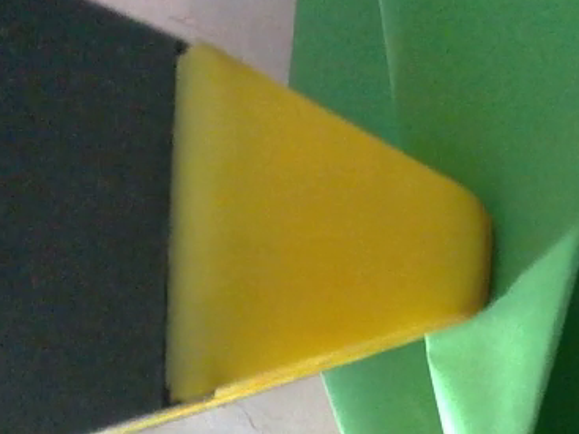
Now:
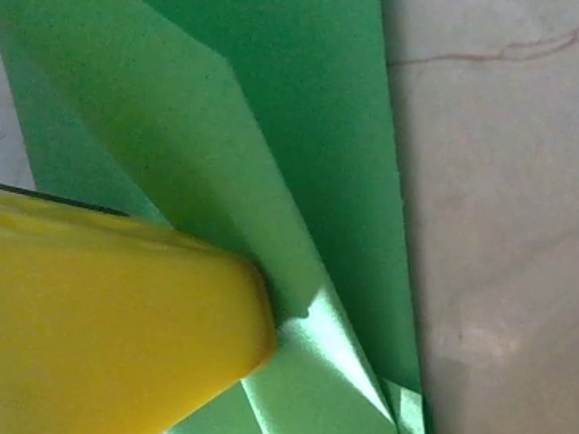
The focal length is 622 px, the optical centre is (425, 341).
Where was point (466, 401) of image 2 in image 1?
out of view
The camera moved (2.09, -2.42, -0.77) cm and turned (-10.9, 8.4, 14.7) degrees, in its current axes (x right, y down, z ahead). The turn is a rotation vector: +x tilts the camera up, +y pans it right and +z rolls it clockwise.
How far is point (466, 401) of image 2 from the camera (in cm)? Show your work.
In image 1: out of view, so can't triangulate
Estimated depth ~ 8.2 cm
